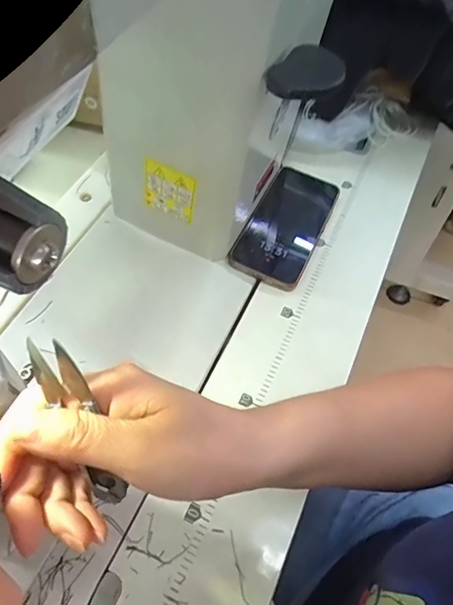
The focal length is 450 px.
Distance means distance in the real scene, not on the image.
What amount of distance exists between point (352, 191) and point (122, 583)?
1.483 ft

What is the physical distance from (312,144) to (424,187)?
58.9 cm

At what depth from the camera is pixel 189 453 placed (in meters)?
0.201

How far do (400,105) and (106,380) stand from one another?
0.561m

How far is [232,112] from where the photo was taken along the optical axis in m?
0.324

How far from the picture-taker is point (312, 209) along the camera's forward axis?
548 millimetres

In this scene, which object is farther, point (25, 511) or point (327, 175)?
point (327, 175)

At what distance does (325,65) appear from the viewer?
0.301 meters

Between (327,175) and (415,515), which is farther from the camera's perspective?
(327,175)

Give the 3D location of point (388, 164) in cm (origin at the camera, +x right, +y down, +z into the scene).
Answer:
(20.1, -17.0, 56.2)

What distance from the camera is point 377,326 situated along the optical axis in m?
1.385

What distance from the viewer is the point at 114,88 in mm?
340

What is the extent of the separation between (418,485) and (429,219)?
0.902m

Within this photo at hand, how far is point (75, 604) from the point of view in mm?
310

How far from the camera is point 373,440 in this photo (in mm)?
276

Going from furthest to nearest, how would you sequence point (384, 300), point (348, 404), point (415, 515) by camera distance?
1. point (384, 300)
2. point (415, 515)
3. point (348, 404)

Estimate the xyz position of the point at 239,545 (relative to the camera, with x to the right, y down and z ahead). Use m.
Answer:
(0.009, 0.179, 0.334)

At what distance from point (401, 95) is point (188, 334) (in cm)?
43.1

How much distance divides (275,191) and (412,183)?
0.169 meters

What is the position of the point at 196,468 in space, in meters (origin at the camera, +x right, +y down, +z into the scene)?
(-0.014, 0.074, 0.202)

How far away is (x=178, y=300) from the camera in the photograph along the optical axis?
0.445 meters

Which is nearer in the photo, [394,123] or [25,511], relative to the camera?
[25,511]

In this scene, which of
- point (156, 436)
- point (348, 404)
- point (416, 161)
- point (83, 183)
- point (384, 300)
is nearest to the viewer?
point (156, 436)
